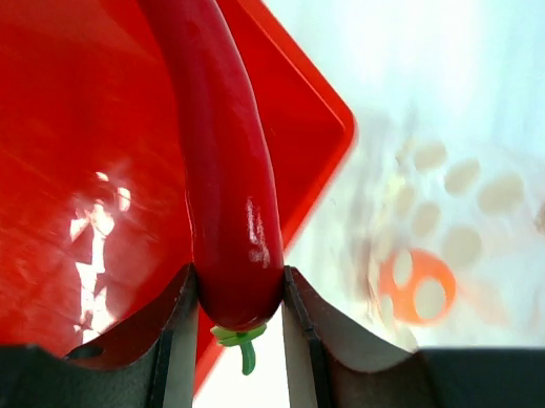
sensor-to-long red toy chili pepper near 227,176 distance: 12.1 cm
farther of the surface at 229,90 and the surface at 70,186: the surface at 70,186
direct distance the surface at 407,263–the long red toy chili pepper near 227,176: 39.1 cm
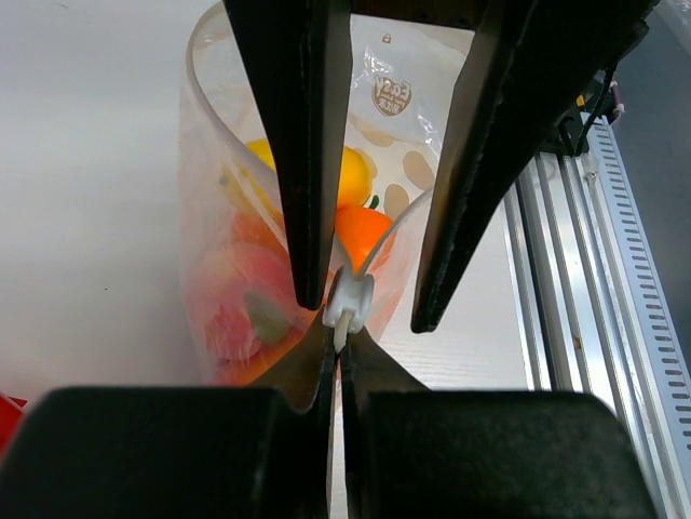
sensor-to-surface at 540,235 distance: 44.3 cm
farther of the surface at 321,386 and the surface at 640,333: the surface at 640,333
direct distance the surface at 558,372–the surface at 660,358: 11.3 cm
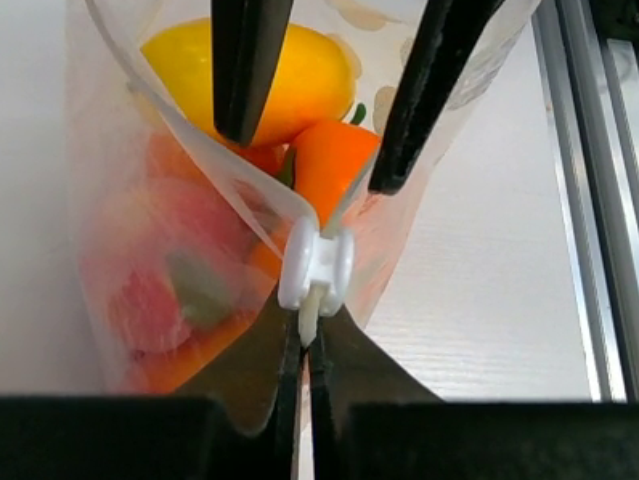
sensor-to-surface at 578,220 distance: 42.0 cm
farther of the surface at 593,12 and the surface at 63,355: the surface at 593,12
direct distance the surface at 578,220–the surface at 63,355: 33.0 cm
